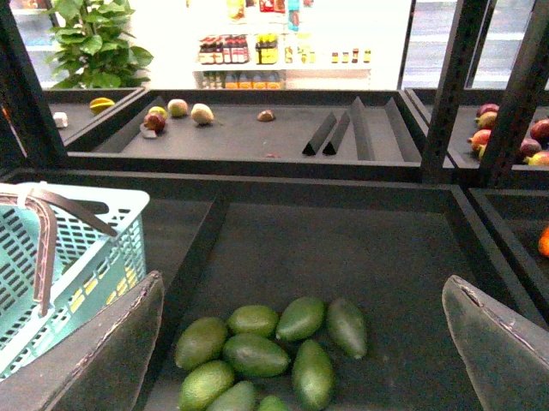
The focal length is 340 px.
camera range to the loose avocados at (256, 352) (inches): 19.2
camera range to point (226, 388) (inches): 18.1
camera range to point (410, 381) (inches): 19.0
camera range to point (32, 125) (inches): 36.1
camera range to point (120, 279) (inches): 21.1
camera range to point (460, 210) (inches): 28.9
